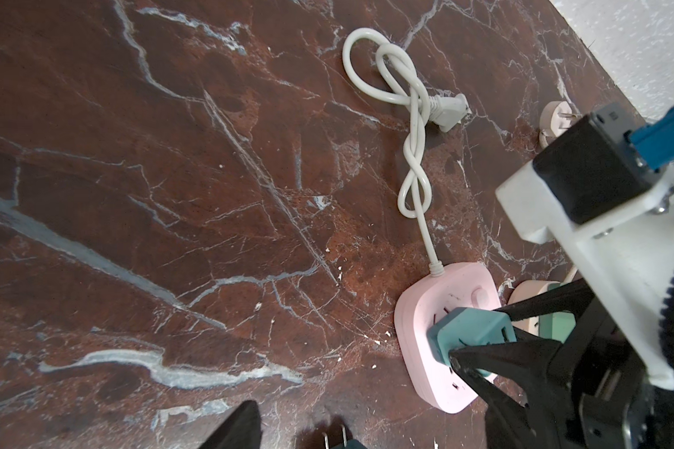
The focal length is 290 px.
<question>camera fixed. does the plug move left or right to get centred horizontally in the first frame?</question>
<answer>left</answer>
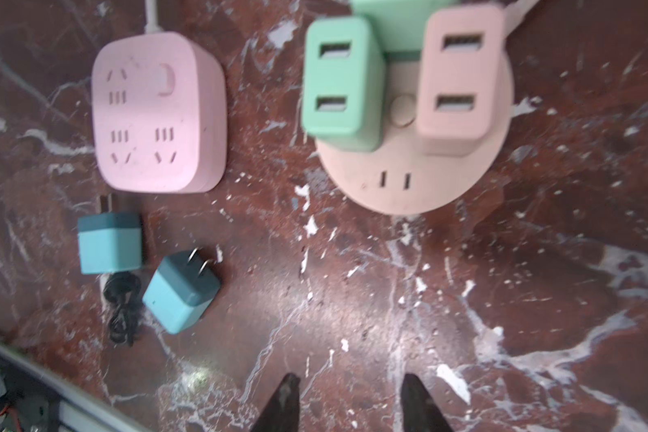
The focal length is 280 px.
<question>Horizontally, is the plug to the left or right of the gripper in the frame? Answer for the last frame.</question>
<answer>left</answer>
